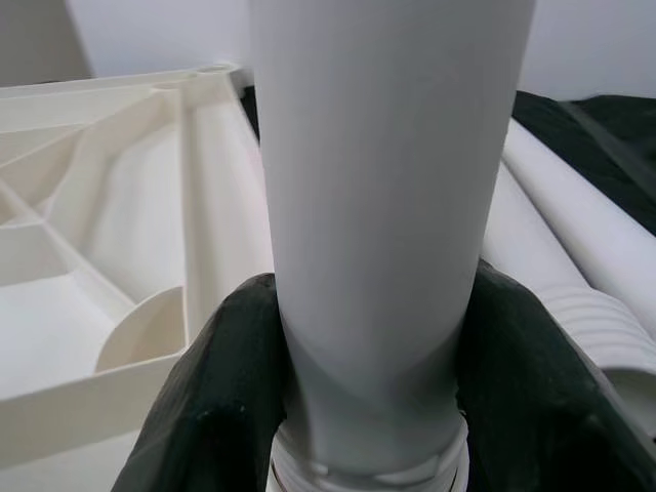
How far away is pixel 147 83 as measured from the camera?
0.43 metres

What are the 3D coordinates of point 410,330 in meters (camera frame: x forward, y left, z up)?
(0.063, -0.012, -0.013)

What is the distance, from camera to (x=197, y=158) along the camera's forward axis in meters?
0.31

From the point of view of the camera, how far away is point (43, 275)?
8.31 inches

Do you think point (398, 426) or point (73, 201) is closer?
point (398, 426)

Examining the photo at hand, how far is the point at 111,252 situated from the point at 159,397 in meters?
0.18

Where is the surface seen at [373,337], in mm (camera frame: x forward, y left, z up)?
(63, -7, -14)

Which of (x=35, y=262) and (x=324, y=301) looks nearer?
(x=324, y=301)

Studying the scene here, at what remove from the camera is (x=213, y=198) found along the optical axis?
10.11 inches

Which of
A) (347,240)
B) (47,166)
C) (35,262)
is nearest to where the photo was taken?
(347,240)

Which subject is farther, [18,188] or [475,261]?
[18,188]

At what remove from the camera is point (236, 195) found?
25.8 centimetres

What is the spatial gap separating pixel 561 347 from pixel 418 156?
0.04 metres

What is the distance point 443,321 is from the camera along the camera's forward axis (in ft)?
0.21

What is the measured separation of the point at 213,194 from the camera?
261mm

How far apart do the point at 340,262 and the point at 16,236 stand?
0.753 feet

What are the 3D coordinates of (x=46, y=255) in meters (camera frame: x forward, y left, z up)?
(0.213, 0.144, -0.007)

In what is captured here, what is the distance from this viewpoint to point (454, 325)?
0.07m

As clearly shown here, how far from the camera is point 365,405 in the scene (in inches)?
2.74

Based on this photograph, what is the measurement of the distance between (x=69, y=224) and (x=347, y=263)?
234 mm

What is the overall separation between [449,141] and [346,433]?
2.02 inches

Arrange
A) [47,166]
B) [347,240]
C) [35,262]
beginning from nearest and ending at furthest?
[347,240] → [35,262] → [47,166]
